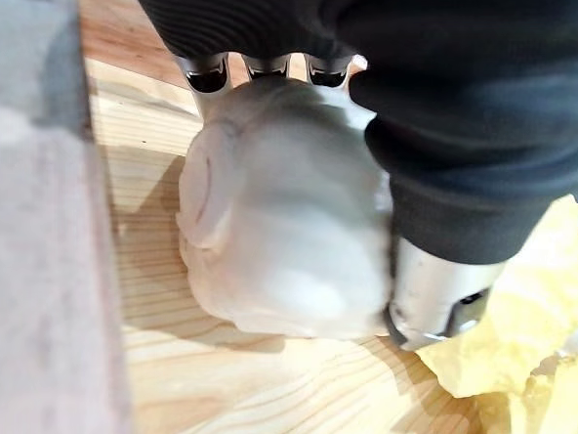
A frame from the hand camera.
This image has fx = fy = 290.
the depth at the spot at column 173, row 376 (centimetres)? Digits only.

12.4

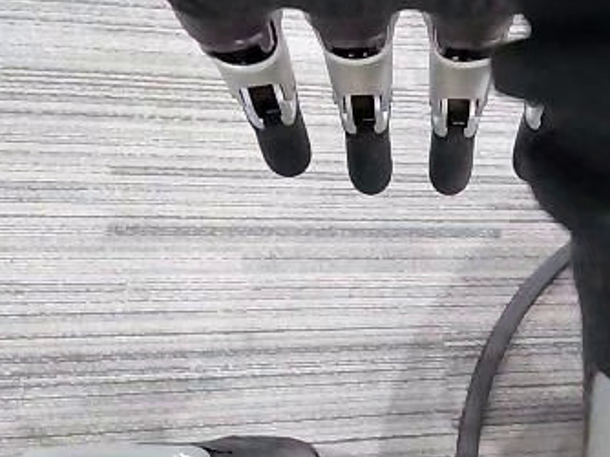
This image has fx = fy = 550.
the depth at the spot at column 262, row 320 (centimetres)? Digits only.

58.8

